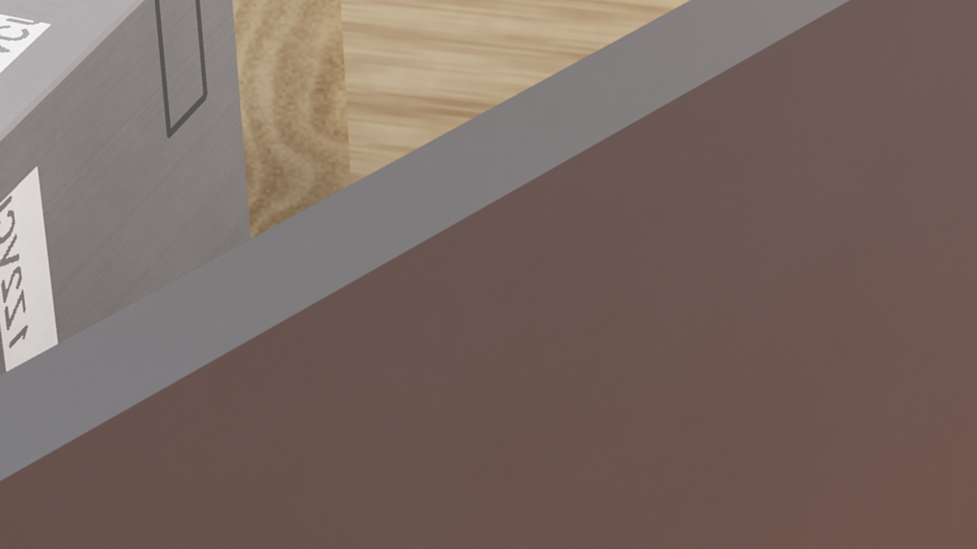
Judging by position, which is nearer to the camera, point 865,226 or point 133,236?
point 865,226

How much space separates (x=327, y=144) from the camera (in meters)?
0.982

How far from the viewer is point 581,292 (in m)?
0.560

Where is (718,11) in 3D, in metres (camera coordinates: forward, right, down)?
(0.581, 0.039, -0.044)

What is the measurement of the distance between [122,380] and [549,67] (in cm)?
45.3

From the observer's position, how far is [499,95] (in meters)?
0.947

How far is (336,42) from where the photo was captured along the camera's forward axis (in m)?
0.964

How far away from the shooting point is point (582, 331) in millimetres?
564

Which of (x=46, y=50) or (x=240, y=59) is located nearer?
(x=46, y=50)

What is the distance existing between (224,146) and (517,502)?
0.527ft

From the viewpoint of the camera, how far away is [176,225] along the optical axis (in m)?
0.691

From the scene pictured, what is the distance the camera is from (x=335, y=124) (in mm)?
979

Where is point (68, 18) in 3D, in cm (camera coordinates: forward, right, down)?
(65.1, -7.9, -4.8)

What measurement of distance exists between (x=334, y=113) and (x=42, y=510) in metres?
0.497

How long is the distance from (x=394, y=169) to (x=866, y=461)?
144 millimetres

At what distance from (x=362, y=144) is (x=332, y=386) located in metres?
0.449

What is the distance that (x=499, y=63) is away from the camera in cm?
94.2

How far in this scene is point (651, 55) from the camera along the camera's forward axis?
570 millimetres

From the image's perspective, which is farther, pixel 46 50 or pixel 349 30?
pixel 349 30

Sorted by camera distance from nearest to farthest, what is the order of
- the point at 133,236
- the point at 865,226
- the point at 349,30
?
the point at 865,226 < the point at 133,236 < the point at 349,30

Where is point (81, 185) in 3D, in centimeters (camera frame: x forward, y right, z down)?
(64.9, -7.6, -1.7)

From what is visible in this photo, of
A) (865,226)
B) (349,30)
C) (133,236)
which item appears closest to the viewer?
(865,226)

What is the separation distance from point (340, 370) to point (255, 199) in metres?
0.473
